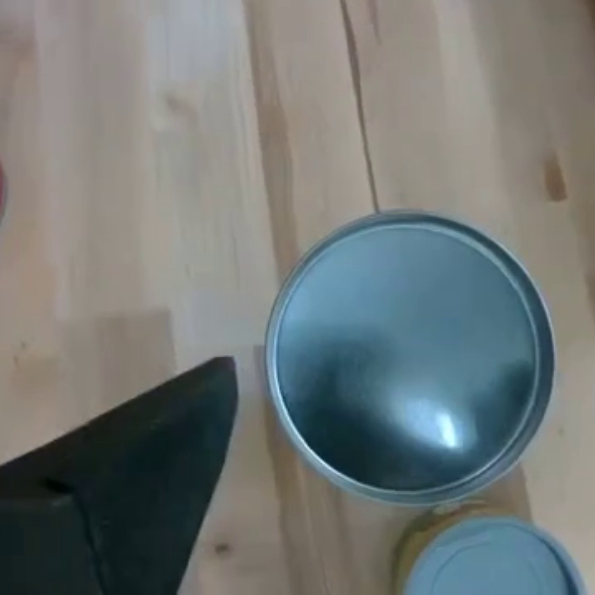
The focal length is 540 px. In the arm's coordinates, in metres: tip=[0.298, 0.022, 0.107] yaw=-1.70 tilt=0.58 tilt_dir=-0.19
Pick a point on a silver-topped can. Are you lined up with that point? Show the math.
Silver-topped can: pixel (409, 351)
Where the gripper would land: (418, 393)
Gap right in the picture ≈ -0.002 m
Gap up in the picture ≈ 0.010 m
Picture right, in the arm's axes = (cos(yaw), sin(yaw)) = (cos(-1.70), sin(-1.70)) = (-0.129, -0.992)
Picture up, in the arm's axes = (-sin(yaw), cos(yaw)) = (0.992, -0.129)
Move = gap right × picture right + gap up × picture up = -0.002 × (-0.129, -0.992) + 0.010 × (0.992, -0.129) = (0.010, 0.001) m
Target = tip + move = (0.298, 0.022) + (0.010, 0.001) = (0.308, 0.023) m
Length of the move = √(0.010² + 0.001²) = 0.010 m
Lined up (within 0.02 m)? 0.010 < 0.02, so yes
